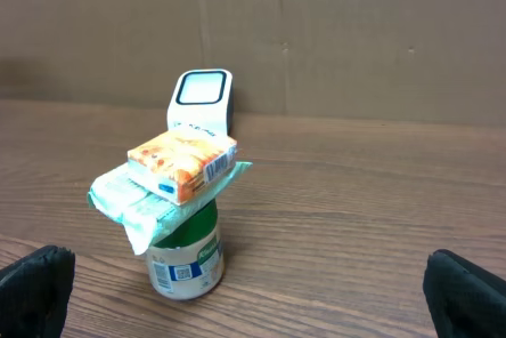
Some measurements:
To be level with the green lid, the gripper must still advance 160 millimeters.
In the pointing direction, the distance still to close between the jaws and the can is 150 millimeters.
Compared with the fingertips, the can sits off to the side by 51 millimeters left.
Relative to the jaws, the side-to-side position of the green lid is 41 millimeters left.
